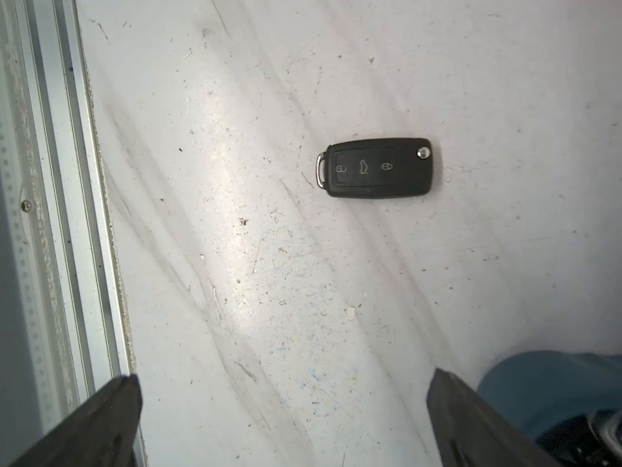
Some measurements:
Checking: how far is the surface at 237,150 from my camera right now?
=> About 215 millimeters
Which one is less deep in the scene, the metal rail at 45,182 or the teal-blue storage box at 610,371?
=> The teal-blue storage box
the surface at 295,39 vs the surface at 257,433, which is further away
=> The surface at 257,433
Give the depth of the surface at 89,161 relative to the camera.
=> About 233 millimeters
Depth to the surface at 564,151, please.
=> About 189 millimeters
